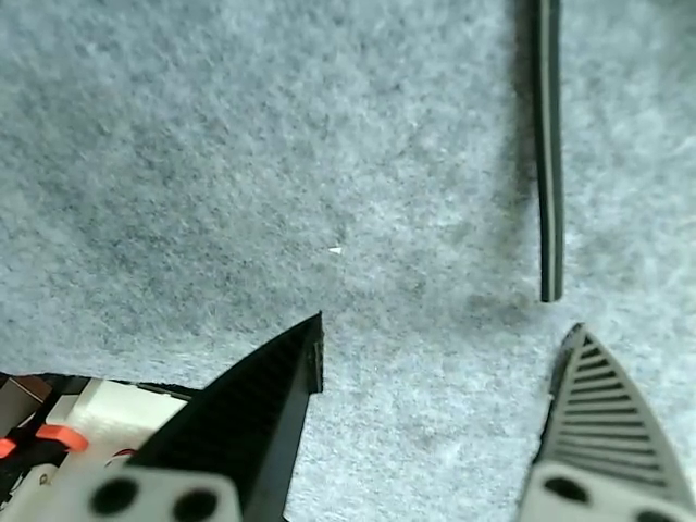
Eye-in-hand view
The camera depth at the spot at pixel (x=612, y=201) is ten centimetres.
Seen from the camera, the spot at pixel (x=410, y=348) lies further off than the spot at pixel (x=604, y=208) by about five centimetres.
Measured from the camera, the spot at pixel (x=56, y=244) is fifteen centimetres away.
The spot at pixel (x=170, y=484) lies at roughly seven centimetres from the camera.
Judging by eye, the spot at pixel (x=599, y=351) is eleven centimetres from the camera.
